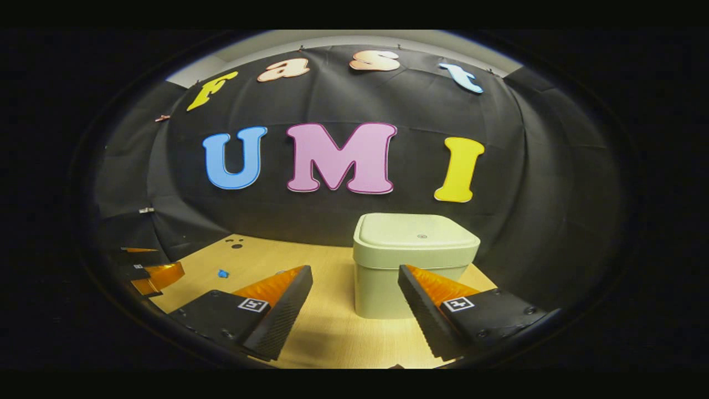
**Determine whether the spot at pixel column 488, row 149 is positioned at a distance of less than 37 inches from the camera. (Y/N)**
Y

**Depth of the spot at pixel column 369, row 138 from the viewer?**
approximately 20.7 inches

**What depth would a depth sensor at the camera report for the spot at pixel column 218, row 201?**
approximately 23.4 inches

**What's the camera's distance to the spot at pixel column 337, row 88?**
approximately 18.8 inches

